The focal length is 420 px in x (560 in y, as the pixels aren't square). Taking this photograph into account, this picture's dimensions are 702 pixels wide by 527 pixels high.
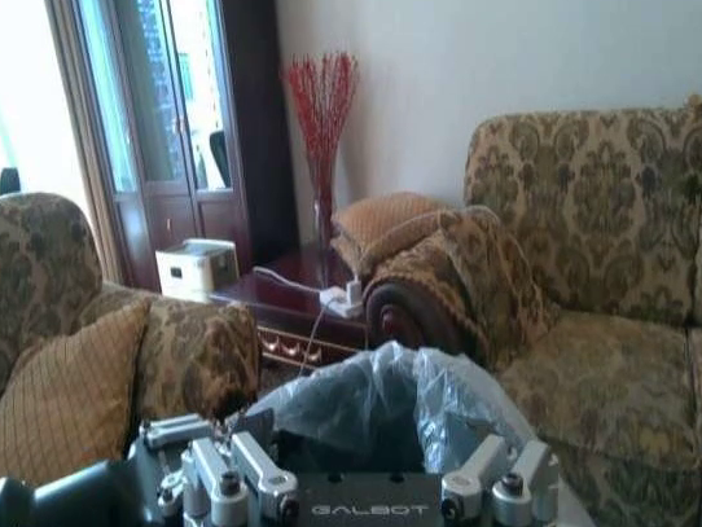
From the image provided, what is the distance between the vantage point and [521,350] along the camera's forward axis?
49.93 inches

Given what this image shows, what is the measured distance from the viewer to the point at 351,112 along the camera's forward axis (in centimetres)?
230.3

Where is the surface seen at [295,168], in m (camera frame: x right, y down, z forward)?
(-0.343, -0.431, 2.562)

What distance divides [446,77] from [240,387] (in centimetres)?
147.7

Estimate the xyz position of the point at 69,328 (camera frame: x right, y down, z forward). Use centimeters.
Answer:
(-88.9, 15.2, 126.7)

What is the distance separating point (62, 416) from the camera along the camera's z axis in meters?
0.958

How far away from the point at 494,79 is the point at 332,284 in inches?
38.53

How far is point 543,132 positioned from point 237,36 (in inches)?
59.82

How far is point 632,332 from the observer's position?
1.315m

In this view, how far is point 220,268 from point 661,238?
70.18 inches

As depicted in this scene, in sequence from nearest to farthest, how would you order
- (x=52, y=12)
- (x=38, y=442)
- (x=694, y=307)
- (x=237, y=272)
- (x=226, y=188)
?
(x=38, y=442)
(x=694, y=307)
(x=237, y=272)
(x=226, y=188)
(x=52, y=12)

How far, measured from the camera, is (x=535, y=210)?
1552 millimetres

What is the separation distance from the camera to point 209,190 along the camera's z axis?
2479 mm

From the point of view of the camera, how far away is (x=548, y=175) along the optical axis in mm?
1528

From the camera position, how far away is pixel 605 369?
3.758ft

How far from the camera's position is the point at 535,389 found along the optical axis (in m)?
1.112

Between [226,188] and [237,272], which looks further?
[226,188]

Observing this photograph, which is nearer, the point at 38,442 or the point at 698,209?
the point at 38,442

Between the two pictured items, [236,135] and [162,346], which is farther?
[236,135]

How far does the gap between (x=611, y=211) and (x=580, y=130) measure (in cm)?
23.4

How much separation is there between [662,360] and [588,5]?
3.405 feet

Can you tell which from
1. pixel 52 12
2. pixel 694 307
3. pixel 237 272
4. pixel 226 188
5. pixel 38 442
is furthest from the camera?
pixel 52 12

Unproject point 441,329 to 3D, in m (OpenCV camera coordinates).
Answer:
(0.255, 0.142, 1.213)
